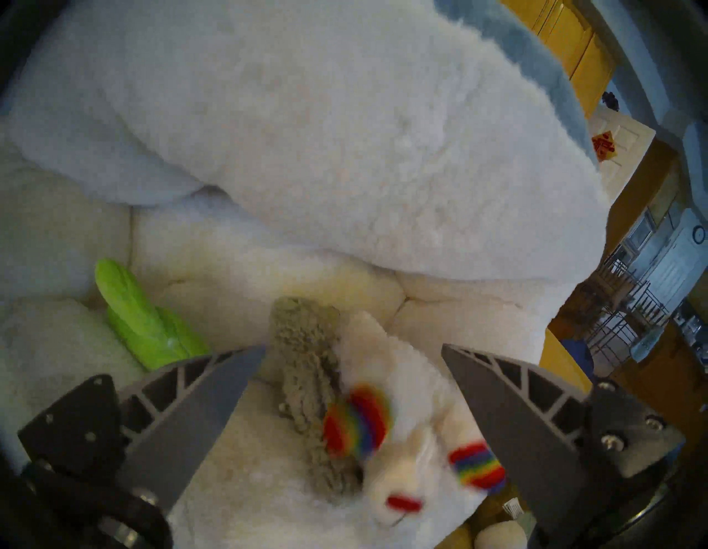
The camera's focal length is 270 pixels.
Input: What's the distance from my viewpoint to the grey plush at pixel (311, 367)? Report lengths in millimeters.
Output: The depth of the grey plush at pixel (311, 367) is 175 millimeters.
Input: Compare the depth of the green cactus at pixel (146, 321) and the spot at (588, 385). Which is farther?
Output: Comparing how far the green cactus at pixel (146, 321) and the spot at (588, 385) are from the camera, the farther is the spot at (588, 385).
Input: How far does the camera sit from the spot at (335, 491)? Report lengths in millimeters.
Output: From where the picture was taken, the spot at (335, 491) is about 130 millimeters away.
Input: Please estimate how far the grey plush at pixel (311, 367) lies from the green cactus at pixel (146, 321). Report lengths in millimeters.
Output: The distance from the grey plush at pixel (311, 367) to the green cactus at pixel (146, 321) is 106 millimeters.
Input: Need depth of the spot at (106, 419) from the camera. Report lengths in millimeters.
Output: From where the picture was taken, the spot at (106, 419) is about 45 millimeters away.
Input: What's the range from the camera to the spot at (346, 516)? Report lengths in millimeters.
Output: The distance from the camera to the spot at (346, 516) is 129 millimeters.
